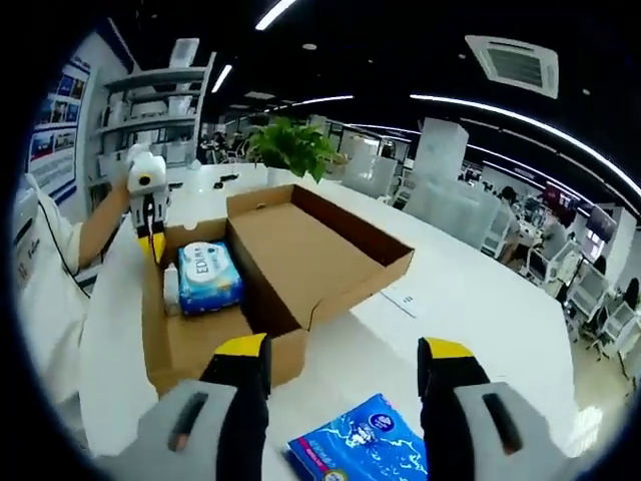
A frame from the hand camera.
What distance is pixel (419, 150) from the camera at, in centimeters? roughly 451.3 centimeters
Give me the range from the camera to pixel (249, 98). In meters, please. roughly 4.225 meters
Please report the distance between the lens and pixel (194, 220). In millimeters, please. roughly 537 millimeters
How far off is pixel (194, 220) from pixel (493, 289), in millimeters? roughly 915 millimeters
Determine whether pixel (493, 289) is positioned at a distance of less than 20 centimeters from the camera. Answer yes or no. no
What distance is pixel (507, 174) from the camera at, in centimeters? roughly 371.9 centimeters
